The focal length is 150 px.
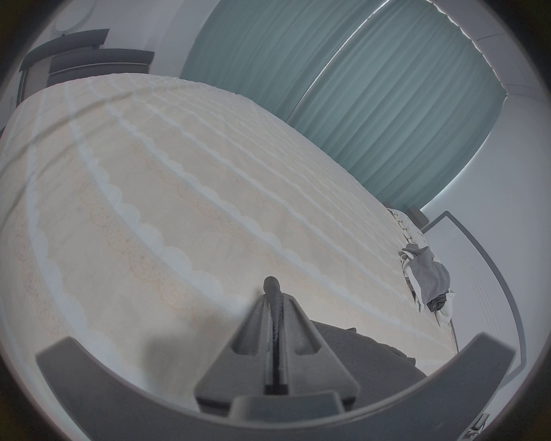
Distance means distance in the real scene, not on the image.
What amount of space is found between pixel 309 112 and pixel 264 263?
5.099 ft

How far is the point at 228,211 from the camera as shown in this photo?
0.153 metres

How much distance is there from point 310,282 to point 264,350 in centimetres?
11.3

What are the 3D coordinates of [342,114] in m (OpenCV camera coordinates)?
(0.630, -0.975, 1.121)

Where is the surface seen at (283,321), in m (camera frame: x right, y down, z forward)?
(0.004, 0.050, 0.065)

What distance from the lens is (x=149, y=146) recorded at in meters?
0.142

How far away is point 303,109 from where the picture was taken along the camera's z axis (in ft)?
3.972

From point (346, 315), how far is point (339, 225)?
181 mm

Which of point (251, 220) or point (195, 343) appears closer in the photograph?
point (195, 343)

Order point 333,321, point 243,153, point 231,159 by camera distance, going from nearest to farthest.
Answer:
point 333,321 < point 231,159 < point 243,153

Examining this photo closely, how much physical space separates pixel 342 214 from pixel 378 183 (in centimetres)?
139.9

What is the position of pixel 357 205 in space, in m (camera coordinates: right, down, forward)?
(0.299, -0.055, 0.494)

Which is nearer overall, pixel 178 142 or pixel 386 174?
pixel 178 142

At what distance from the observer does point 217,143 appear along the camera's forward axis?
0.767 ft

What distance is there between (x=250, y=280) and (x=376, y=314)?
7.92 inches

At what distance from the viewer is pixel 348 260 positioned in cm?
22.1

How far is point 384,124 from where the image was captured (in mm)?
1022

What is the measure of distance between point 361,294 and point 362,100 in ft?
5.182

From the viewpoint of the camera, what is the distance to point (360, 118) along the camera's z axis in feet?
3.543

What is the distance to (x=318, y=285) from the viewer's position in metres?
0.154

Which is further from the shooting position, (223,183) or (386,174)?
(386,174)

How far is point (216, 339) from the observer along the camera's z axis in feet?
0.250

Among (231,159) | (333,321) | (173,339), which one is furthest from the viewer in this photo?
(231,159)
